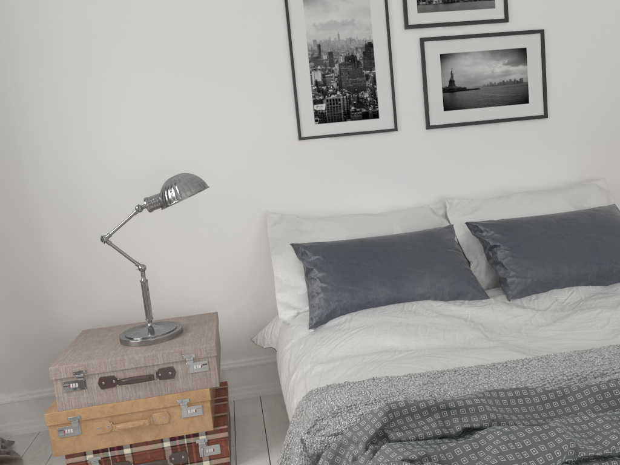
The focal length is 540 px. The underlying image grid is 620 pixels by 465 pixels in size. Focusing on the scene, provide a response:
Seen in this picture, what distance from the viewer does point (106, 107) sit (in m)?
2.69

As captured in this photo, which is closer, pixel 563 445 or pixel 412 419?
pixel 563 445

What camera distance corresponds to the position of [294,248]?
2.58m

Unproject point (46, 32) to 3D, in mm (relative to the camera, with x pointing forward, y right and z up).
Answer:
(2612, -1283, 973)

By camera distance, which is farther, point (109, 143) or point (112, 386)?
point (109, 143)

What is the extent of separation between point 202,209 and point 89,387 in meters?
1.06

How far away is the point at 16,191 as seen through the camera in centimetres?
267

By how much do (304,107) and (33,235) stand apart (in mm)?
1528

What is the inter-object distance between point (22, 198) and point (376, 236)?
5.79 ft

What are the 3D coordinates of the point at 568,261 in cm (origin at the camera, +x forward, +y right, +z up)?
(242, 116, -13)

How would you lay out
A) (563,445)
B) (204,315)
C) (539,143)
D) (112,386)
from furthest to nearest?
(539,143) > (204,315) > (112,386) > (563,445)

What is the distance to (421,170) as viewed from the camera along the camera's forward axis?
9.78ft

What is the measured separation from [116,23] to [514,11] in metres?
2.12

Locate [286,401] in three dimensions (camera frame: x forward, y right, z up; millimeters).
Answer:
(1979, -88, -621)

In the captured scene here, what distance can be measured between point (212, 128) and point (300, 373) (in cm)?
140

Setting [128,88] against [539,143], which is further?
[539,143]

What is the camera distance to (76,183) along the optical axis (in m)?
2.71

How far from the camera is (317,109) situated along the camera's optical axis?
2.85m

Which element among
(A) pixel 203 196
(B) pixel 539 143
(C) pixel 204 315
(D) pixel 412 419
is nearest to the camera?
(D) pixel 412 419

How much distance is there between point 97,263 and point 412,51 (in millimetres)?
2005

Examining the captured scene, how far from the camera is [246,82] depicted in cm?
278

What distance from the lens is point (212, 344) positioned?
218 centimetres

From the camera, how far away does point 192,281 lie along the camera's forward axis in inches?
112
